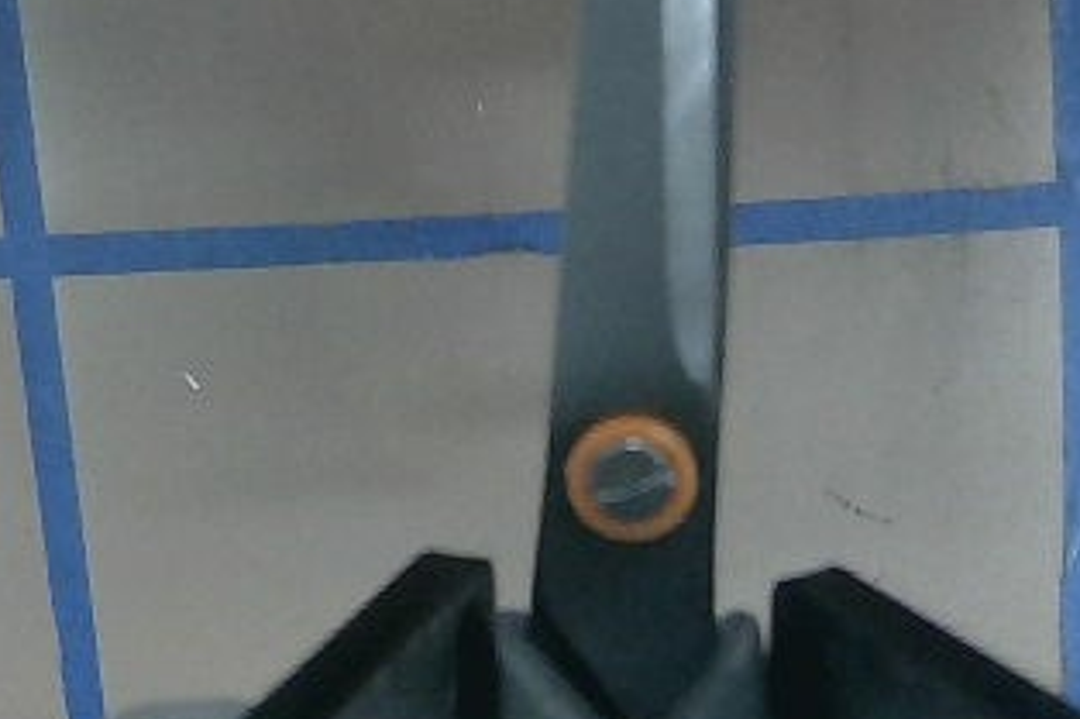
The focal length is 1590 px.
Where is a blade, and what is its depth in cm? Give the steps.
Location: (620, 607)
Endpoints: (584, 55), (728, 60)
Size in pixels = √((728 − 584)² + (60 − 55)²) = 144 px
Real size ≈ 1.3 cm
Depth = focal length × real size ÷ size in pixels = 1590 × 1.3 ÷ 144 = 14.4 cm
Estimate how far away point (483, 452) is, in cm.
35.6
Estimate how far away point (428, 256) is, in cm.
34.9
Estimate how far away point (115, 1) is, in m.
0.346
